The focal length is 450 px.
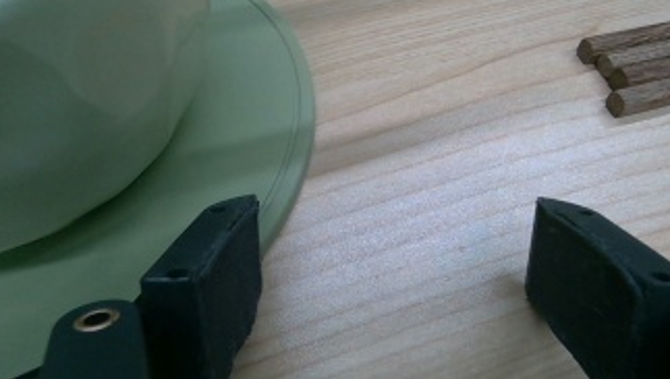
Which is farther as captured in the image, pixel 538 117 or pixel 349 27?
pixel 349 27

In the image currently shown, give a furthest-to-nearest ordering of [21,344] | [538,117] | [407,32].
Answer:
1. [407,32]
2. [538,117]
3. [21,344]

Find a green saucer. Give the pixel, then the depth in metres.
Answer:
(222, 162), 0.120 metres

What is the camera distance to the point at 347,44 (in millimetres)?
149

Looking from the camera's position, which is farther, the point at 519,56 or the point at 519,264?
the point at 519,56

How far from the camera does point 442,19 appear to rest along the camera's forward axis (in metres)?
0.155

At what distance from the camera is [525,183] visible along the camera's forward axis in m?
0.119

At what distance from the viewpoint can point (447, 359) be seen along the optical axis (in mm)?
96

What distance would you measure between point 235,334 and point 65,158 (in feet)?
0.132

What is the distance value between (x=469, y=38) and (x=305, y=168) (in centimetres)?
7.4

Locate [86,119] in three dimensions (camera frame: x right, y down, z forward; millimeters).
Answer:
(-39, -11, 72)

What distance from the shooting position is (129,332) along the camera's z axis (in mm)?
61

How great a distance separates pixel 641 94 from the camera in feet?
0.416

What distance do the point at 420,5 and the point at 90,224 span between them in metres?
0.125

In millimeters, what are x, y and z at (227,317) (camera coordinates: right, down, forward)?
(-18, 21, 74)

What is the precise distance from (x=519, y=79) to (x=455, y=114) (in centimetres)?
2.6

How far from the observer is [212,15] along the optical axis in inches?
5.95

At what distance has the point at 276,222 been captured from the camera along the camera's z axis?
112mm
